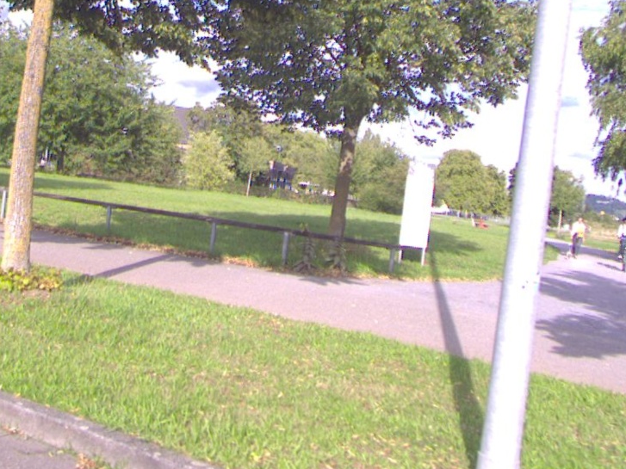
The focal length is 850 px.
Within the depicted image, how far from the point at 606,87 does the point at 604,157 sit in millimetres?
4135

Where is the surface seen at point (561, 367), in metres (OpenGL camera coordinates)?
(2.42, -1.25, -9.04)

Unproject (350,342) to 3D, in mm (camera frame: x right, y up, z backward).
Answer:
(336, -1012, -8619)

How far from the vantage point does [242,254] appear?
47.2ft

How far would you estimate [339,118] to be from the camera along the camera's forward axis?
1446 cm

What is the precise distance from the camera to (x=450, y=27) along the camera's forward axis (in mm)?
13605

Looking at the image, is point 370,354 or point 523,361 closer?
point 523,361

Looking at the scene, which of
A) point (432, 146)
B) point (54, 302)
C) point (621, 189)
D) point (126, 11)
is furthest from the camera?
point (621, 189)

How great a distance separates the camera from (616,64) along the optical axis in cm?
3344

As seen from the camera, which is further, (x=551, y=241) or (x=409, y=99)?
(x=409, y=99)

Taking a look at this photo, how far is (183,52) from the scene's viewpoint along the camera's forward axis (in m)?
9.26

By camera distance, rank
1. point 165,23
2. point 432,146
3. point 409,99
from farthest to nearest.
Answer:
point 432,146
point 409,99
point 165,23

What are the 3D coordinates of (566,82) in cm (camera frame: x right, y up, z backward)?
(131, 78, -469)

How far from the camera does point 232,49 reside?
30.5 ft

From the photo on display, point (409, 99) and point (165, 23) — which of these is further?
point (409, 99)

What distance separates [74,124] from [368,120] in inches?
1327

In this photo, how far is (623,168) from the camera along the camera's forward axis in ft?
109

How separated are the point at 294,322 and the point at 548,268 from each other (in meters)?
4.75

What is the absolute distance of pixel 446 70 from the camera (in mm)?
14043

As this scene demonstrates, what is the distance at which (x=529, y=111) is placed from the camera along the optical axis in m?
4.70

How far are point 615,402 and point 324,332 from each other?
2.66 metres

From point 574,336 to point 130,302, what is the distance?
5668 millimetres

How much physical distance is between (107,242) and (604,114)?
2148 cm
